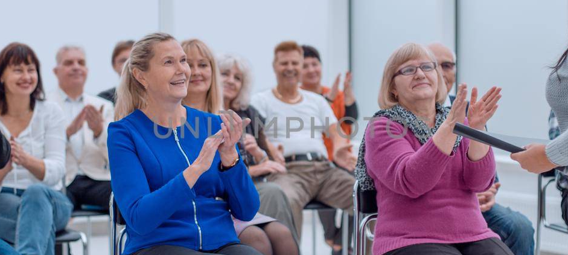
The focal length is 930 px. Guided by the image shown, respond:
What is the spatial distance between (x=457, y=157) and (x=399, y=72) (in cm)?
33

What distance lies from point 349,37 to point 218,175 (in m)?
4.18

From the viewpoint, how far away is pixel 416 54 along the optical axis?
2881mm

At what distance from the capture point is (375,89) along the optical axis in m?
6.44

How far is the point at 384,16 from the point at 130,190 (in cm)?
413

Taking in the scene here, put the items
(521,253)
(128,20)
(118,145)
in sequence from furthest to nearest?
1. (128,20)
2. (521,253)
3. (118,145)

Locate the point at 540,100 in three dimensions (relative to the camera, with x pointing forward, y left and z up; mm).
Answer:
(5170, -1432, 153)

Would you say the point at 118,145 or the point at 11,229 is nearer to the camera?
the point at 118,145

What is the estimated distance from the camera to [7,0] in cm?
587

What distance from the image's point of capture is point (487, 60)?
5.55m

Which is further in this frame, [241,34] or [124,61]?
[241,34]

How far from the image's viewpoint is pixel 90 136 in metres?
4.25

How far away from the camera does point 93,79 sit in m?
6.08

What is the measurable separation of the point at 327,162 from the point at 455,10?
1.77 meters

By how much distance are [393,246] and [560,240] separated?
253 cm

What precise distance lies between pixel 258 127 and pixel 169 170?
5.35 feet

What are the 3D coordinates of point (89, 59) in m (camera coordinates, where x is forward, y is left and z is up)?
(6.05, 1.26, 0.44)

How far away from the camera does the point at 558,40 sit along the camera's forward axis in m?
5.04

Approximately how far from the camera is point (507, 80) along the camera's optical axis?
543cm

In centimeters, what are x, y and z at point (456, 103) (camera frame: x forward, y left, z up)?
(235, -44, 6)

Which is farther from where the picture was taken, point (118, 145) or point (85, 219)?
point (85, 219)

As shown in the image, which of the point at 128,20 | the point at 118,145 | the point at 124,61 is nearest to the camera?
the point at 118,145

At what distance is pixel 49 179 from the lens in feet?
12.3
